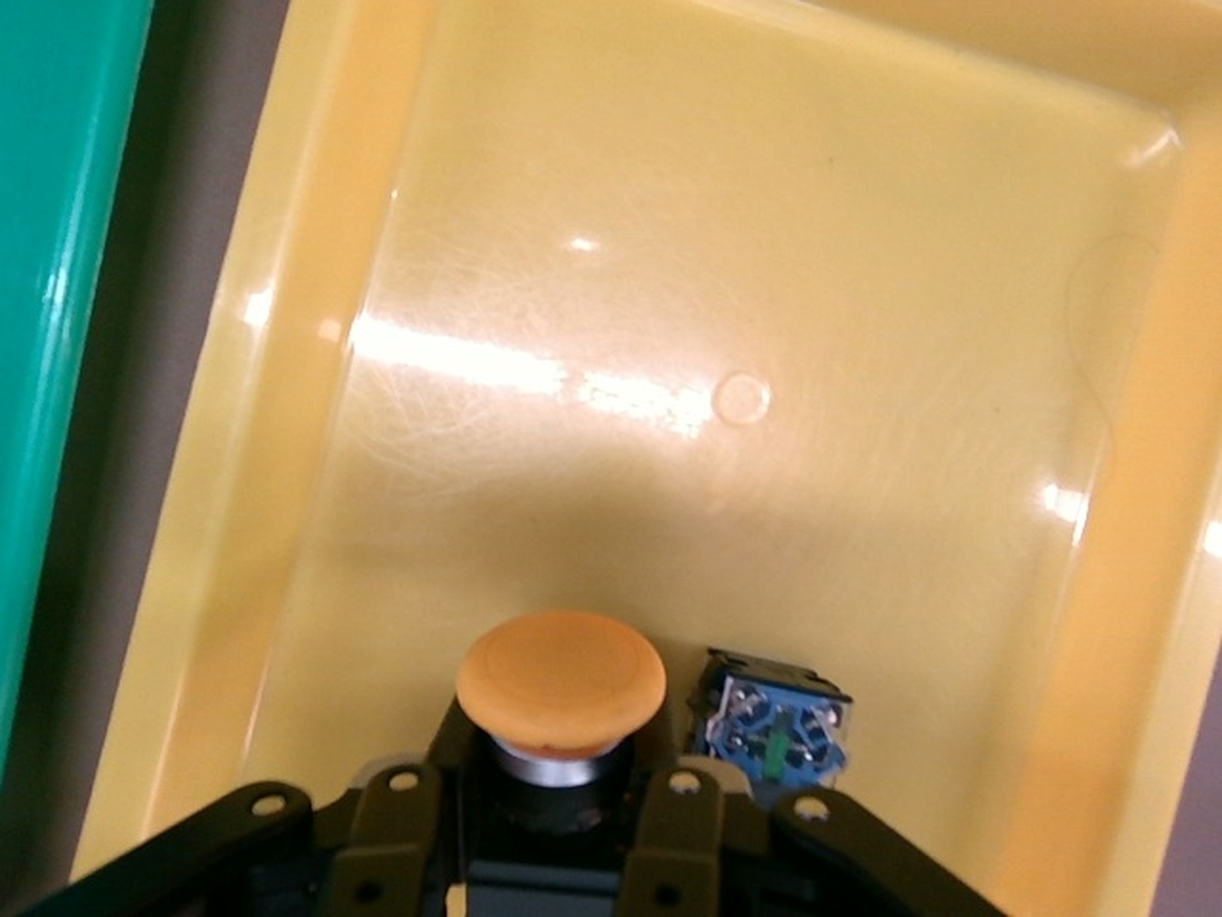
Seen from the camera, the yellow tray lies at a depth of 8.2 inches.
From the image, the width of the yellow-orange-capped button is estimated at 1.5 inches.
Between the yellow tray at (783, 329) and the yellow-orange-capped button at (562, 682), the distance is 4.8 inches.
